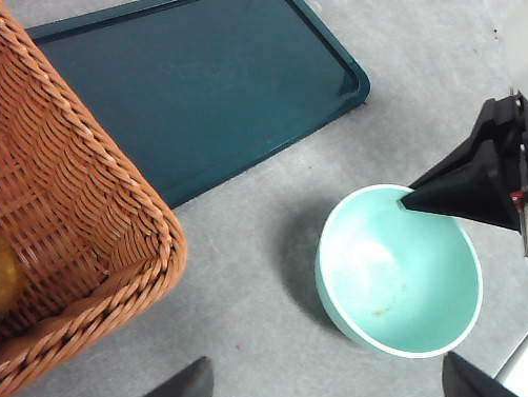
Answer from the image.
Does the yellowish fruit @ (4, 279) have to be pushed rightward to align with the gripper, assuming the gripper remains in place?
yes
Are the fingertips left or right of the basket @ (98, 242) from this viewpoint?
right
